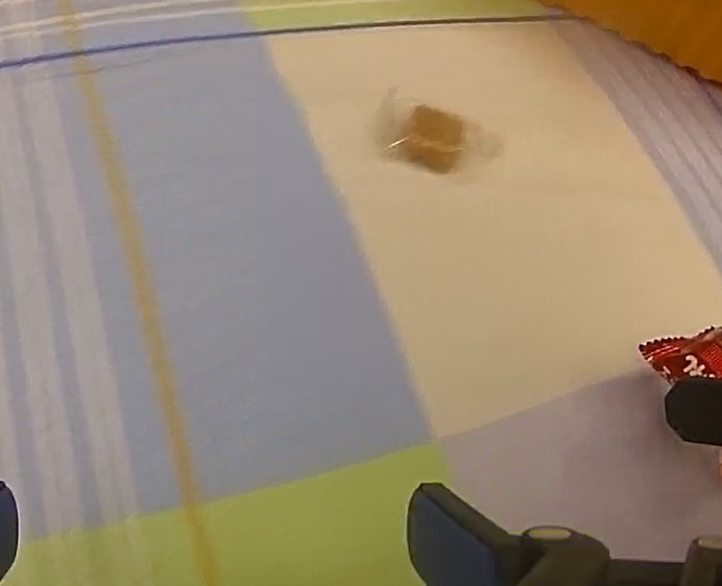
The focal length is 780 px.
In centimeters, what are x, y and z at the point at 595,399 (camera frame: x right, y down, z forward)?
(7.7, 3.4, 24.4)

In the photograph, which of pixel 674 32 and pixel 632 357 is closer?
pixel 632 357

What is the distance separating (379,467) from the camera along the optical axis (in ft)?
0.701

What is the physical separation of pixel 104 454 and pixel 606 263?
0.187 metres

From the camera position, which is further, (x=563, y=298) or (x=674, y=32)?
(x=674, y=32)

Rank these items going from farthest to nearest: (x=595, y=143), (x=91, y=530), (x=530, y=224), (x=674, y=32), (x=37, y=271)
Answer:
1. (x=674, y=32)
2. (x=595, y=143)
3. (x=530, y=224)
4. (x=37, y=271)
5. (x=91, y=530)

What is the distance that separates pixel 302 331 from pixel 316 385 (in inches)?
0.71

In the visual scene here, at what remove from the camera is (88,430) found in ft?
0.647

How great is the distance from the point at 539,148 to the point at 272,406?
15.7 centimetres

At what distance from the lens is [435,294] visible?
0.251 metres

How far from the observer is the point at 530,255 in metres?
0.270

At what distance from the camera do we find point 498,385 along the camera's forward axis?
0.782 feet

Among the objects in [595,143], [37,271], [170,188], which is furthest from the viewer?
[595,143]

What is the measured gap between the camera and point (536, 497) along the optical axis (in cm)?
22.0

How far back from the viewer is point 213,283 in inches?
9.14

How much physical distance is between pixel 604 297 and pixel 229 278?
132 millimetres

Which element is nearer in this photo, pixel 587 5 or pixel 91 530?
pixel 91 530

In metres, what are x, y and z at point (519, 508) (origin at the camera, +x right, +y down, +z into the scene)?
(0.047, 0.061, 0.217)

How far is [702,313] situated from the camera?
27.9 cm

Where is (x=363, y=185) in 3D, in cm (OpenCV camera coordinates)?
(0.1, -3.7, 26.8)

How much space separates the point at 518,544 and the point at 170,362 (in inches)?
5.29

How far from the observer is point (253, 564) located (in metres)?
0.190

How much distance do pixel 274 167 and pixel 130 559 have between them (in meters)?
0.139
